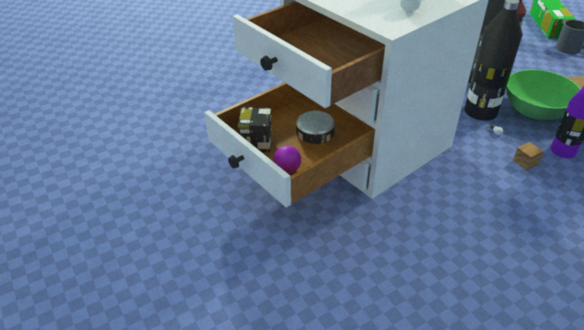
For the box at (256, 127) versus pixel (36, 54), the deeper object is pixel (36, 54).
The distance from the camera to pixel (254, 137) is 106.0 cm.
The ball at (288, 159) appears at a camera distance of 99.5 cm.
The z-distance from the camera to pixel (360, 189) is 112.9 cm.
